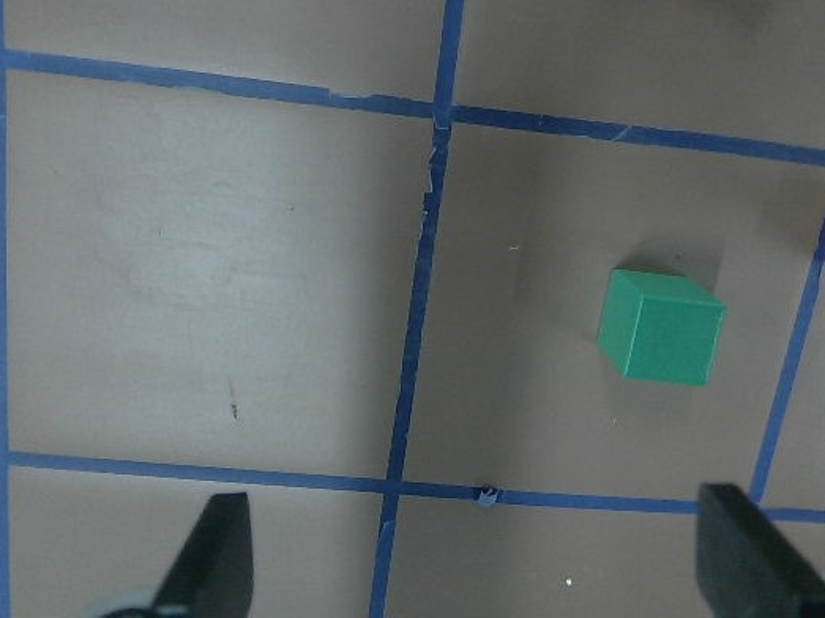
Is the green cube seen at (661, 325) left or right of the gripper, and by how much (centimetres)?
Something like 12.1 centimetres to the right.
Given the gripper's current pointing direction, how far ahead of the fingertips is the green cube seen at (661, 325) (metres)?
Estimated 0.236 metres.
